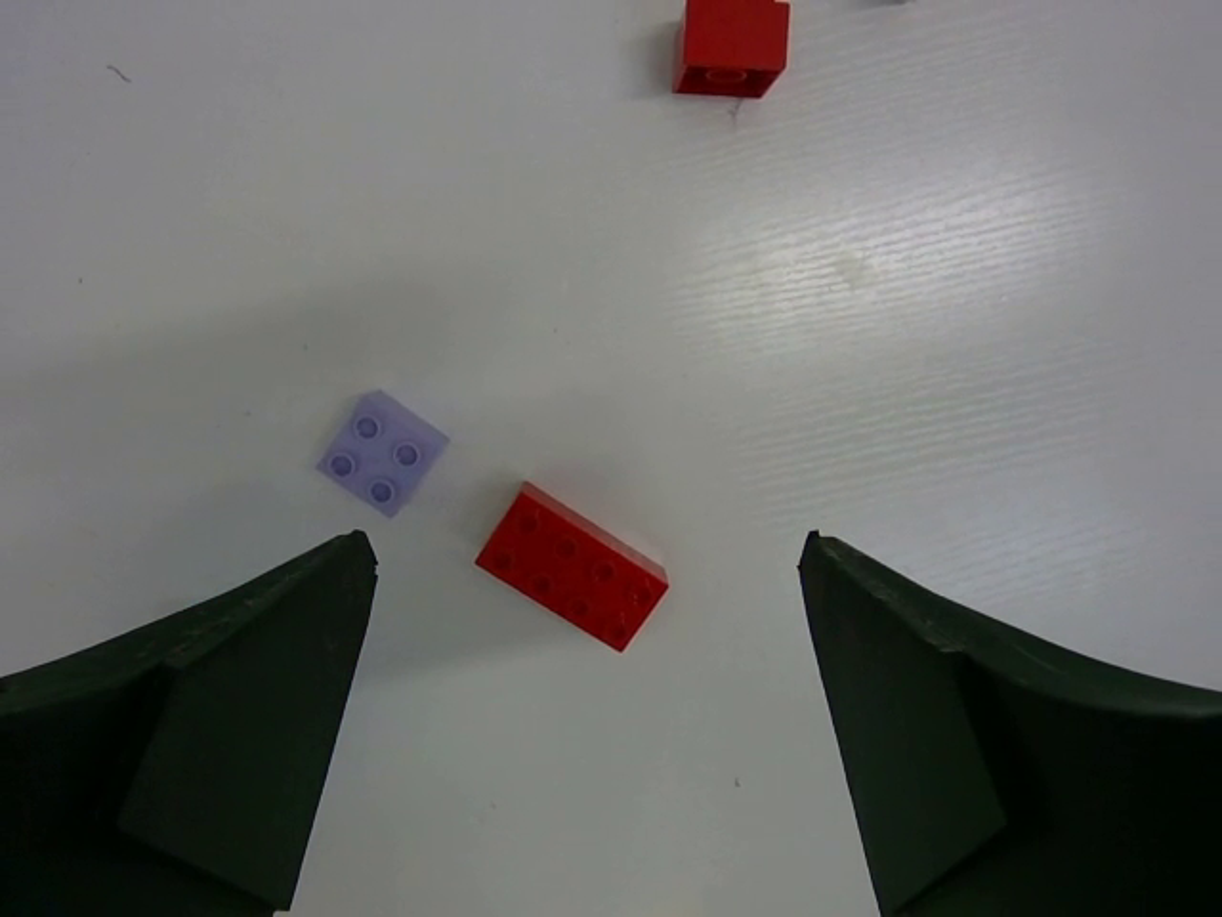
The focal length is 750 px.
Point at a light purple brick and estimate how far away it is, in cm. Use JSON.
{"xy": [380, 455], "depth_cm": 25.6}
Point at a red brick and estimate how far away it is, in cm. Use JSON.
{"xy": [571, 564], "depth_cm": 26.5}
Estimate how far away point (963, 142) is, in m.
0.26
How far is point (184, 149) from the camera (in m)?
0.25
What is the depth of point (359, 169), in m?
0.26
